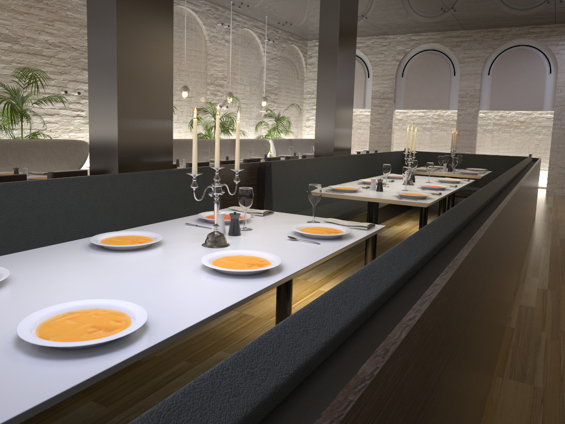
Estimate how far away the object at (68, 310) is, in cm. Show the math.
Edge pixels: (16, 330), (146, 317)
Real span ≈ 34.7 cm
Span in the image = √((146 - 16)² + (330 - 317)²) = 131 px
Focal length ≈ 490 px
Depth = focal length × real span / span in the image = 490 × 34.7 / 131 = 129.8 cm
